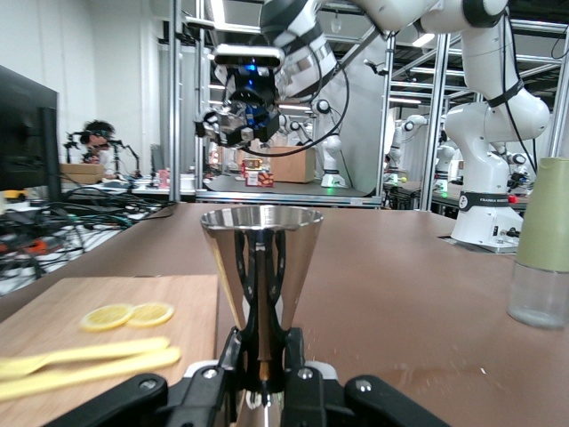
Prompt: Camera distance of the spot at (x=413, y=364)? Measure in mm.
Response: 376 mm

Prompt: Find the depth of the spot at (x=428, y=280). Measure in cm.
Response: 65.5 cm

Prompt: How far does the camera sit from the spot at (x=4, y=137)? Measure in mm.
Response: 880 mm

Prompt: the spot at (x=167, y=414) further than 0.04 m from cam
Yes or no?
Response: yes

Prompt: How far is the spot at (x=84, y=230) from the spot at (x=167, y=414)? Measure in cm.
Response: 97.3 cm

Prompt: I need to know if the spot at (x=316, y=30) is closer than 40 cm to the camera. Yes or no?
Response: no

